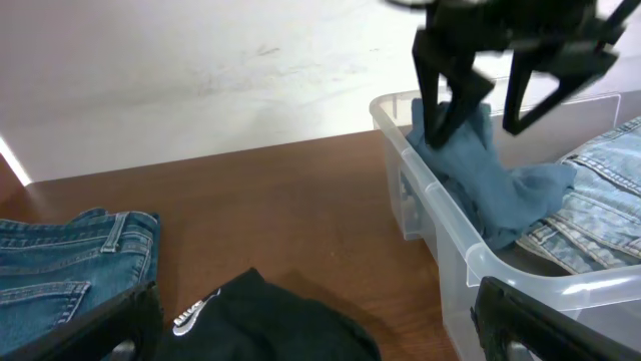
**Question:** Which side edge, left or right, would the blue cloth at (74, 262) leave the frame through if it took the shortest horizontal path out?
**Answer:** left

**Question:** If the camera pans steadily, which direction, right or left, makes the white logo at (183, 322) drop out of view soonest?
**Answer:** right

